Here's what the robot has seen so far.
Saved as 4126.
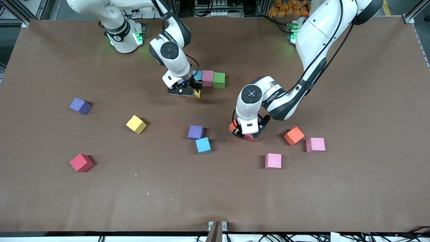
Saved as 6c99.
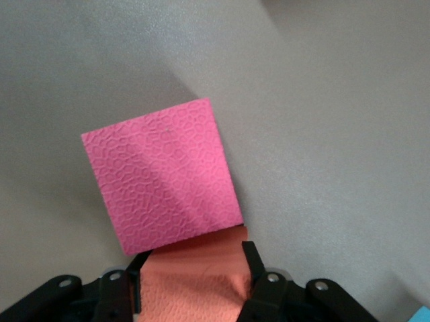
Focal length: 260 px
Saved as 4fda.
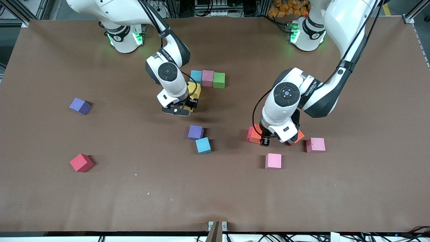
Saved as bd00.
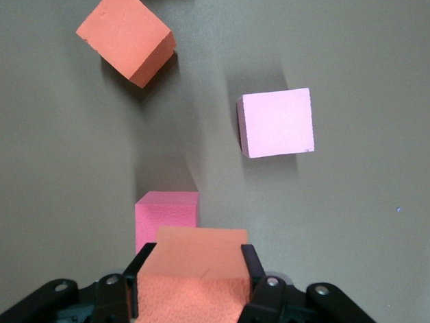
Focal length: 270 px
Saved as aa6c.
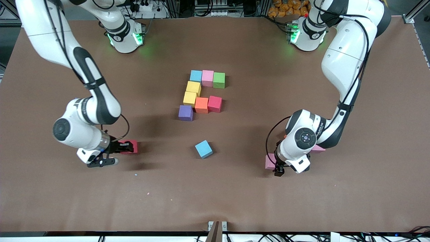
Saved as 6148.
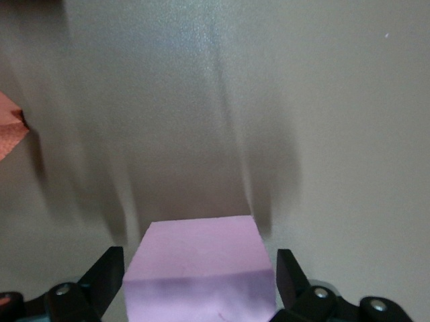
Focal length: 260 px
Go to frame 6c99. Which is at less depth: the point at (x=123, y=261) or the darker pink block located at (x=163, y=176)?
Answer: The darker pink block located at (x=163, y=176)
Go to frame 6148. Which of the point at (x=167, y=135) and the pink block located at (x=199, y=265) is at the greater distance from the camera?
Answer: The point at (x=167, y=135)
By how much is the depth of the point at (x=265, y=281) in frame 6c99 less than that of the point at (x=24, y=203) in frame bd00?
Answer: 0.20 m
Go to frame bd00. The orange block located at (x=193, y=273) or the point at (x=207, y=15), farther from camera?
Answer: The point at (x=207, y=15)
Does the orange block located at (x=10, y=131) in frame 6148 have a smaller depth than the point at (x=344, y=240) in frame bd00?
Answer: Yes
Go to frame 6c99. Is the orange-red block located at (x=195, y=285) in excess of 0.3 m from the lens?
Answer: No
